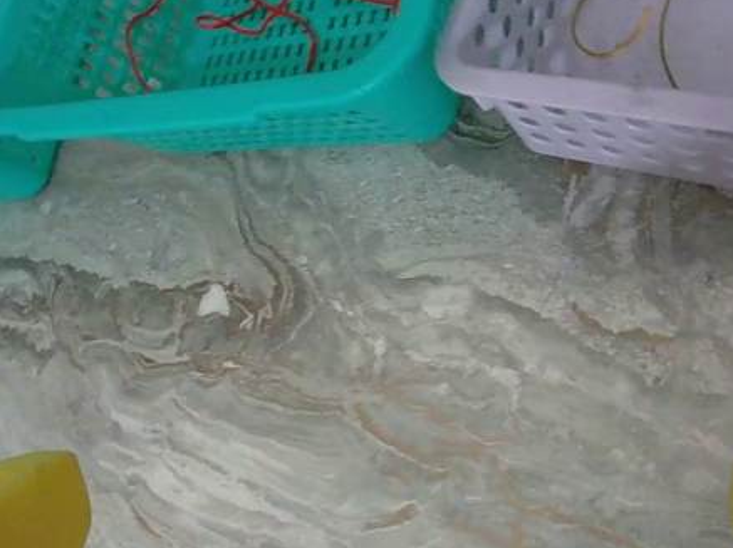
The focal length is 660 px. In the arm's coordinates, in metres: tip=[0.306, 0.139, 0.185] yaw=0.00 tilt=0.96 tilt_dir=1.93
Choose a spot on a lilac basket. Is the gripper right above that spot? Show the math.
Lilac basket: pixel (670, 119)
Spot straight below the gripper: (624, 507)
Gap right in the picture ≈ 0.042 m
Gap up in the picture ≈ 0.098 m
Picture right, in the arm's axes = (cos(yaw), sin(yaw)) = (cos(0.00), sin(0.00)) = (1.000, 0.000)
Picture up, in the arm's axes = (-sin(yaw), cos(yaw)) = (0.000, 1.000)
Move = gap right × picture right + gap up × picture up = 0.042 × (1.000, 0.000) + 0.098 × (0.000, 1.000) = (0.042, 0.098) m
Goal = tip + move = (0.306, 0.139) + (0.042, 0.098) = (0.348, 0.237) m
Distance to move = √(0.042² + 0.098²) = 0.107 m
Lined up (within 0.02 m)? 0.107 ≥ 0.02, so no
